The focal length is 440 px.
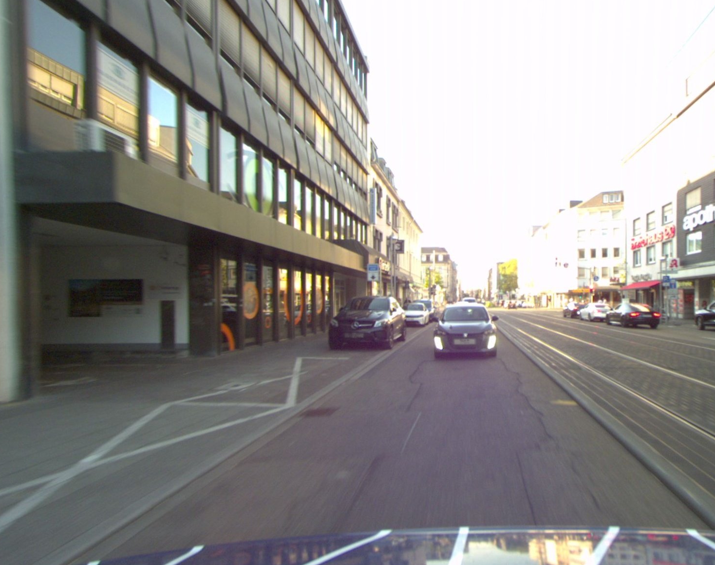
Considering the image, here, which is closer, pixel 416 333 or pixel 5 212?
pixel 5 212

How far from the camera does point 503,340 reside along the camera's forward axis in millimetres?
16912

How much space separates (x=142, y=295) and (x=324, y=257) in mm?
5687

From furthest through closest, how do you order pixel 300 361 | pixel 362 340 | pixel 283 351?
pixel 283 351 → pixel 362 340 → pixel 300 361

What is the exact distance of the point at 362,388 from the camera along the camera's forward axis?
8.92 meters

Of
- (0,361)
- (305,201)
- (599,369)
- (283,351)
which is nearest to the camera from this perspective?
(0,361)

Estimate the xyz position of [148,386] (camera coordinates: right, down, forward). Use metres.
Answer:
(-3.81, 2.05, 9.70)

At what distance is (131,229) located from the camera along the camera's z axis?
44.4 ft

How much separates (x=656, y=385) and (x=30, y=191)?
34.1 ft

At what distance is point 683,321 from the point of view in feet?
88.0

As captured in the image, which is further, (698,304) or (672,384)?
(698,304)

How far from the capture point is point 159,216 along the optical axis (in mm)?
8587

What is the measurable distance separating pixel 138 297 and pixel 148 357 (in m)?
1.62

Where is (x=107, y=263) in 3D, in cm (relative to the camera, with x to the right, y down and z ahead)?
(-625, -43, 1373)

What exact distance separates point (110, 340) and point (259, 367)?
14.2 feet

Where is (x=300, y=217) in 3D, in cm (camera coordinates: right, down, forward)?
(-200, -260, 1938)

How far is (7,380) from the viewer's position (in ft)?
25.9

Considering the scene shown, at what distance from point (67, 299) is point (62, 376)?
10.4 feet

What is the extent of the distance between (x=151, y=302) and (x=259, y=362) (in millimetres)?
3244

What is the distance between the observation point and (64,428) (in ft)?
22.4

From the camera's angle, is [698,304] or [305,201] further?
[698,304]

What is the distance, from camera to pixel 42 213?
311 inches

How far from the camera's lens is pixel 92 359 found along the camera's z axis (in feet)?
43.9
